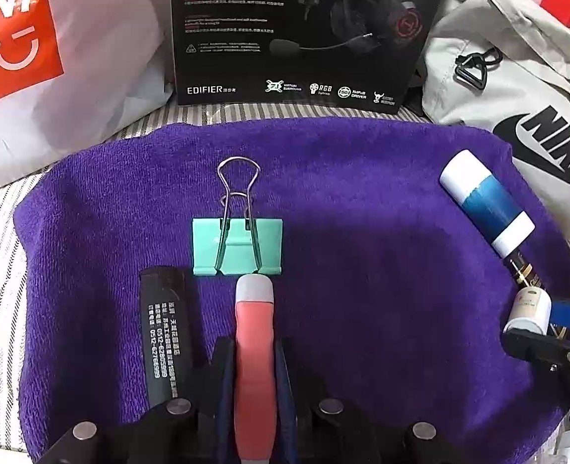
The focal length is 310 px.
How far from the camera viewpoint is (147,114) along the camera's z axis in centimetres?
22.0

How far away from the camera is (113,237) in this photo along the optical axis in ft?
0.449

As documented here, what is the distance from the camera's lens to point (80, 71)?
13.1 cm

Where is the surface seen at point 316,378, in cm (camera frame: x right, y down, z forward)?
(1.1, 4.7, 9.1)

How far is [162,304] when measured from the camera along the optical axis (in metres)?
0.117

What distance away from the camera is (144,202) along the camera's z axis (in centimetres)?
14.9

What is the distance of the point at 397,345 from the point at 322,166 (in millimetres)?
114

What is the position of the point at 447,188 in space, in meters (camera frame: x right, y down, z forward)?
(0.121, -0.035, 0.204)

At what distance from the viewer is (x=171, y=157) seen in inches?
6.04

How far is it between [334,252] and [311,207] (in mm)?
31

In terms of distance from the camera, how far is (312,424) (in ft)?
0.235

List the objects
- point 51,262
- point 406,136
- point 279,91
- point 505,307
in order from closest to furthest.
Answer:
point 51,262, point 505,307, point 406,136, point 279,91

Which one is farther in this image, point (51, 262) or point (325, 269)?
point (325, 269)

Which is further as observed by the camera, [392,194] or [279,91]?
[279,91]

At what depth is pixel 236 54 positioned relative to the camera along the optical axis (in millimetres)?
207

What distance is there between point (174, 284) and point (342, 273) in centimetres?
8.2

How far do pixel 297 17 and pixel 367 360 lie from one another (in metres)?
0.230

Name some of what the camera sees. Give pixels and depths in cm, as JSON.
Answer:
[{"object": "mint binder clip", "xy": [237, 246], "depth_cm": 13.8}, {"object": "coral marker", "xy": [254, 373], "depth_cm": 10.6}]
